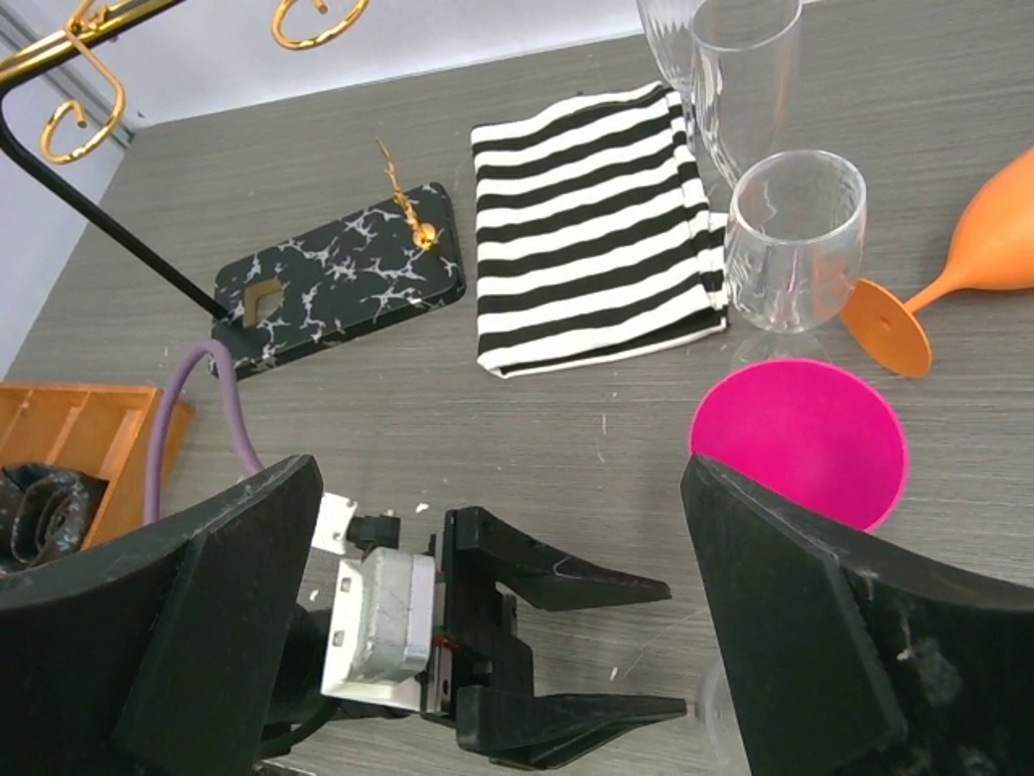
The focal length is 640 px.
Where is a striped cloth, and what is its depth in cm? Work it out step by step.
Pixel: (601, 257)
Edges: (477, 247), (708, 209)
Size in the image = √((708 − 477)² + (247 − 209)²) = 234 px
Actual size ≈ 19.8 cm
Distance from the camera = focal length × actual size / size in the image = 640 × 19.8 / 234 = 54.2 cm
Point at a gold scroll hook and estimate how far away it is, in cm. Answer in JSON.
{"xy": [84, 149], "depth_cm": 33.1}
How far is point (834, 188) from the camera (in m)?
0.303
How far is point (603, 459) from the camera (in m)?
0.458
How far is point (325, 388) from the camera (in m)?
0.572
